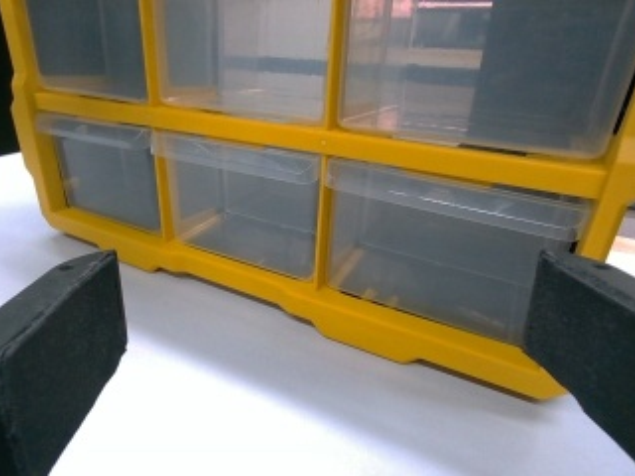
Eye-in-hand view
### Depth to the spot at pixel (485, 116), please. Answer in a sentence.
It's 0.190 metres away.

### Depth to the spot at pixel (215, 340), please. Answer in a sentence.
It's 0.249 metres away.

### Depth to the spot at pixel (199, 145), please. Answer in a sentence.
It's 0.251 metres away.

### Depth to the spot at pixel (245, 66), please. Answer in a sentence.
It's 0.234 metres away.

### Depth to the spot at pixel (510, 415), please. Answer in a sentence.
It's 0.212 metres away.

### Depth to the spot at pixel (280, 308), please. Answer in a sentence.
It's 0.281 metres away.

